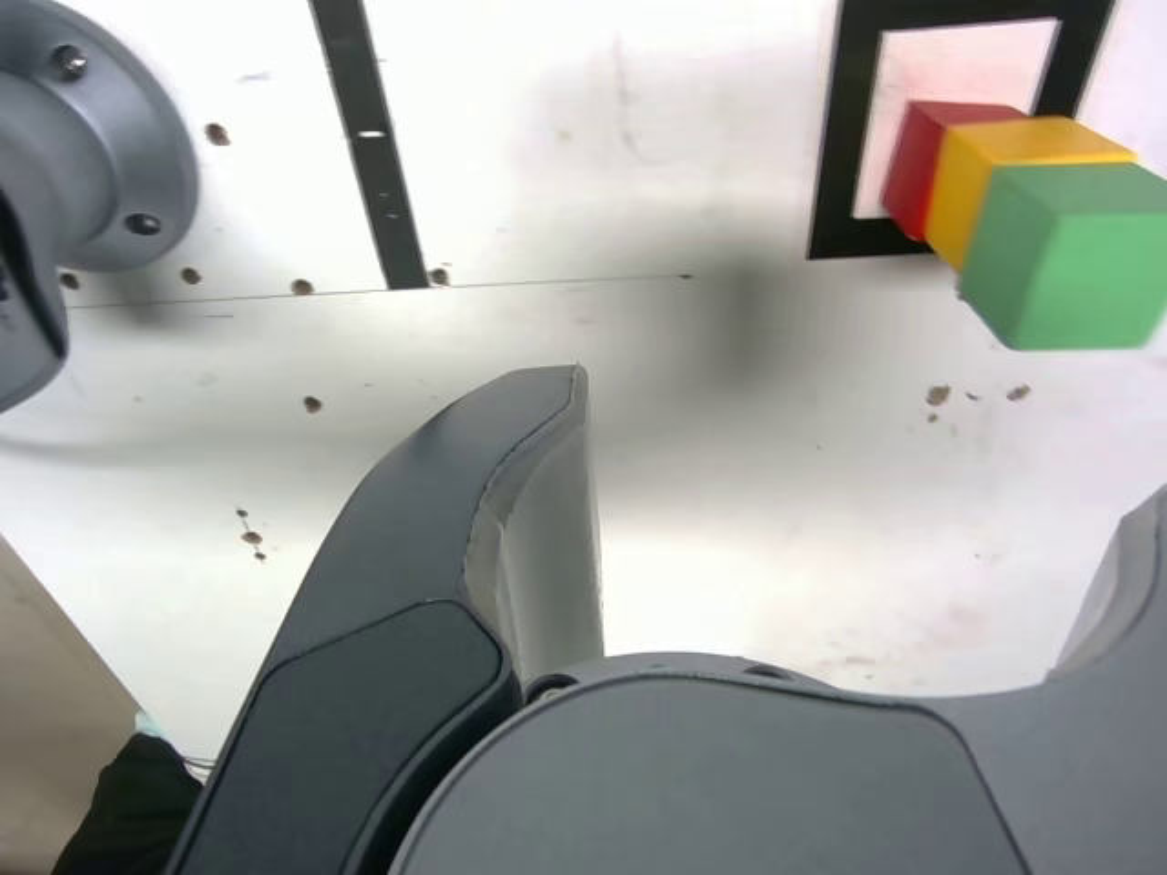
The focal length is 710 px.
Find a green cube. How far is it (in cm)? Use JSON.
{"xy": [1067, 254], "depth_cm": 18.6}
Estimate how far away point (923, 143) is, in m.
0.260
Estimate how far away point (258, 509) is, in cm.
41.8
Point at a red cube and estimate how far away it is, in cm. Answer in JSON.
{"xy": [930, 117], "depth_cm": 25.6}
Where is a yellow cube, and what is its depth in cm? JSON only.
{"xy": [974, 150], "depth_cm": 22.5}
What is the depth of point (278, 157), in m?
0.291
